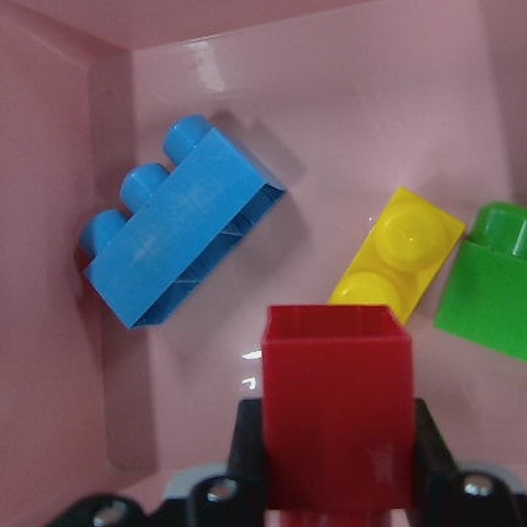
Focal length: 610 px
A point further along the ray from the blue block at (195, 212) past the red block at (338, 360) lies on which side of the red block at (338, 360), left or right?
Right.
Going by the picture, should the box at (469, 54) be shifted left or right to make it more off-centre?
Right.
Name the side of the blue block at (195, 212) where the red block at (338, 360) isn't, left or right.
Left.
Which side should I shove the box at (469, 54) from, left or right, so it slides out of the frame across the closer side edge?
Left.
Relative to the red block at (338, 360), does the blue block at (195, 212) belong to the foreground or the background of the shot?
The background.
